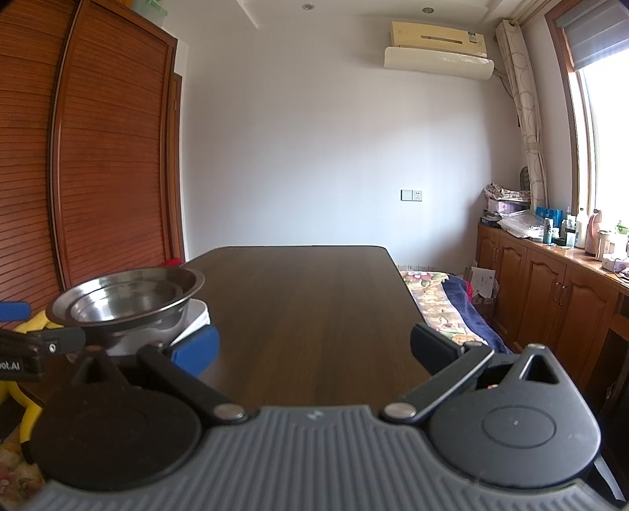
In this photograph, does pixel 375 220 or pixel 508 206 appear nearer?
pixel 508 206

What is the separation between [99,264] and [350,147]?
171.8 cm

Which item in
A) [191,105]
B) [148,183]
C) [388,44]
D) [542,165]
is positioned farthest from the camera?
[191,105]

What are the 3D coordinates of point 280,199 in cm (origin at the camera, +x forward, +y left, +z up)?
(209.9, 29.4, 42.8)

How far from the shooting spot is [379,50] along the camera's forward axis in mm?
1730

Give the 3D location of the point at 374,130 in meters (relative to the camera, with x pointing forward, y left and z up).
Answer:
(1.897, -0.384, 0.906)

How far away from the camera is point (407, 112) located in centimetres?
183.0

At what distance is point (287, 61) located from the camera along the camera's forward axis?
1833 mm

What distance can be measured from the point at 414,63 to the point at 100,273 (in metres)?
2.225

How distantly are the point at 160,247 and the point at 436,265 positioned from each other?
1.850 metres

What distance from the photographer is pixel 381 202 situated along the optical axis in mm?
2014

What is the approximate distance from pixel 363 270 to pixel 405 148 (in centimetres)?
167.7

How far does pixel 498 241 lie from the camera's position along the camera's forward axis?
1.613 meters

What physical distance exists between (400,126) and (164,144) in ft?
5.083

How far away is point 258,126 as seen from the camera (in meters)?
1.986

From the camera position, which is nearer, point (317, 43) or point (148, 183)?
point (148, 183)

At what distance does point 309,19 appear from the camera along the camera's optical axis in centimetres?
171.1

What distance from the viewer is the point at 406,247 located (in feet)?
6.772

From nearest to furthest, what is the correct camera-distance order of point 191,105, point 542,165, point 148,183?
point 148,183 → point 542,165 → point 191,105

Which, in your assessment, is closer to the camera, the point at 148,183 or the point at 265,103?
the point at 148,183

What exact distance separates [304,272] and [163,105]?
4.119 feet

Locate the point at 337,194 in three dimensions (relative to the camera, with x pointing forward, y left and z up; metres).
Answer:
(2.043, -0.121, 0.449)

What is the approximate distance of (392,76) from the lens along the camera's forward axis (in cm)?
177.5
